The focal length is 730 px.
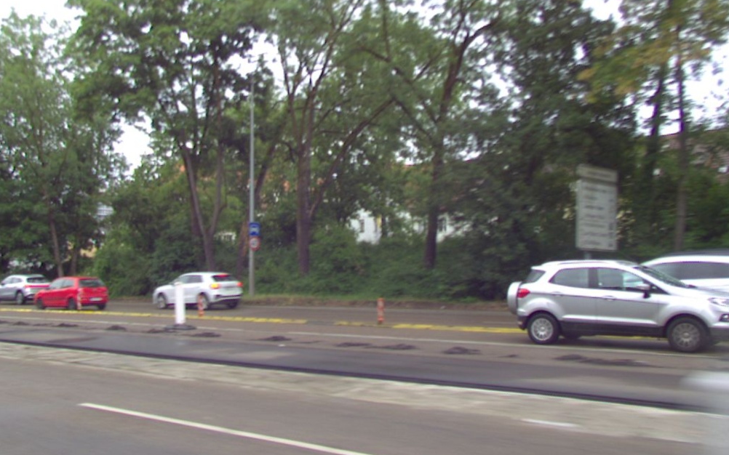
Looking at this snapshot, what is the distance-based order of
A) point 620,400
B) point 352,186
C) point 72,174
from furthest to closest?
point 72,174, point 352,186, point 620,400

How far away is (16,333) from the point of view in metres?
17.9

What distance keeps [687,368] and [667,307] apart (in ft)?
9.44

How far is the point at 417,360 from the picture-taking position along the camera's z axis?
11.7 m

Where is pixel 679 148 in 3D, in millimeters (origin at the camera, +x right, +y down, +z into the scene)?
(9961, -2396, 24746)

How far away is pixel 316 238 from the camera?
36278 mm

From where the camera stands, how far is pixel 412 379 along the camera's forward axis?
1011 cm

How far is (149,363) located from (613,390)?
24.5 feet

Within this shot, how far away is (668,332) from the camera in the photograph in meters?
13.5

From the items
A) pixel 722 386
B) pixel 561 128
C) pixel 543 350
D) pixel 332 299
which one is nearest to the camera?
pixel 722 386

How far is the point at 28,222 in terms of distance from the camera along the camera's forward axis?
138 ft

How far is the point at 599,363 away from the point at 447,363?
2255 mm

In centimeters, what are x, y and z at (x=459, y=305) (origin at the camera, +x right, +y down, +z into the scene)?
(334, 274, 2642)

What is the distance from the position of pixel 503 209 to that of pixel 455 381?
602 inches

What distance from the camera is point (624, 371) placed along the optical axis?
10.6 metres

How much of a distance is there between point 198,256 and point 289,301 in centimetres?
742

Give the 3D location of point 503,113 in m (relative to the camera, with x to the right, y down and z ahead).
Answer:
(4.53, -3.65, 25.19)

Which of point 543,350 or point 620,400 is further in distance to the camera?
point 543,350

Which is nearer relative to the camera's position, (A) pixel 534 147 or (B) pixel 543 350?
(B) pixel 543 350

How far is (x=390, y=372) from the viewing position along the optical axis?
34.6 feet

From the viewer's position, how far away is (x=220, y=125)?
3334 cm

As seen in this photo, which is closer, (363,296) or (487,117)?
(487,117)

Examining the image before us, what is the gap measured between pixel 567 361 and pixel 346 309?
16.2 m
